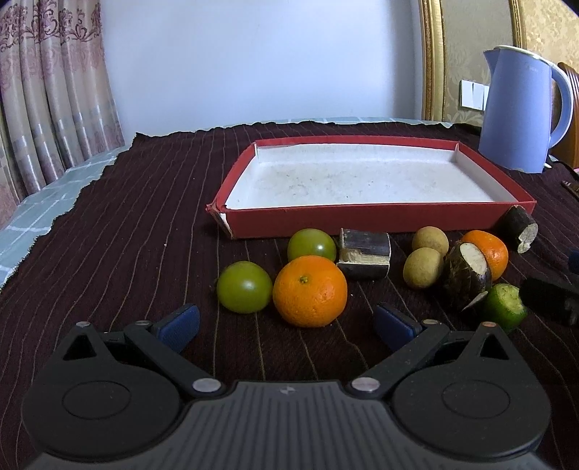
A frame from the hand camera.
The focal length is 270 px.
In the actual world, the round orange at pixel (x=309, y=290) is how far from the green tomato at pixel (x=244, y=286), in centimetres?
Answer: 3.9 cm
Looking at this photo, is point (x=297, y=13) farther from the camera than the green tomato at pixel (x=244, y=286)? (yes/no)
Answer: yes
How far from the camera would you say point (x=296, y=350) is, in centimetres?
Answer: It's roughly 13.8 cm from the lens.
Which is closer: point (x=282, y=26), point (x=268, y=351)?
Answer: It's point (x=268, y=351).
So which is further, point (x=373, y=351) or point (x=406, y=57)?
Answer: Point (x=406, y=57) is the farther one.
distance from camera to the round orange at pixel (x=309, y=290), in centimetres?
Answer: Roughly 14.0 cm.
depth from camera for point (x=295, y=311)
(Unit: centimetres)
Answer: Its depth is about 14.0 cm.
